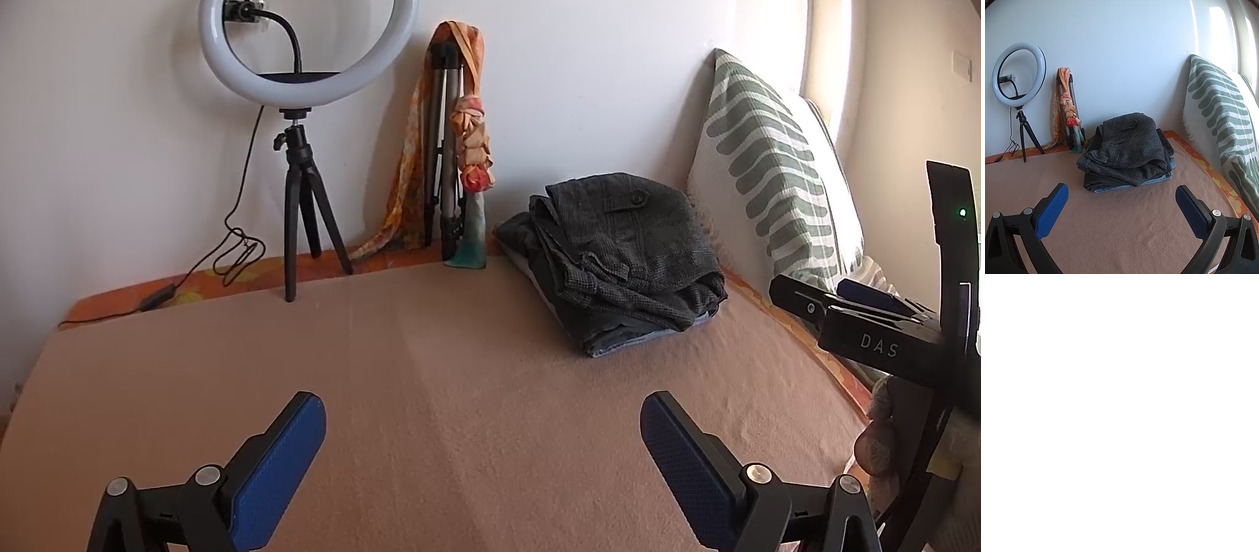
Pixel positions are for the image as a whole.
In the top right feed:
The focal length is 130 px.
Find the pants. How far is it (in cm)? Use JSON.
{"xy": [1126, 151], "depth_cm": 31.3}
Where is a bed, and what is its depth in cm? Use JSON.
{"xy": [1120, 227], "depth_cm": 24.0}
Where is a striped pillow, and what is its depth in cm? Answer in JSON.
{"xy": [1225, 118], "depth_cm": 36.9}
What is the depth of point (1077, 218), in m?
0.25
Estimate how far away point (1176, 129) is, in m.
0.66
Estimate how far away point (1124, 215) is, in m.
0.27
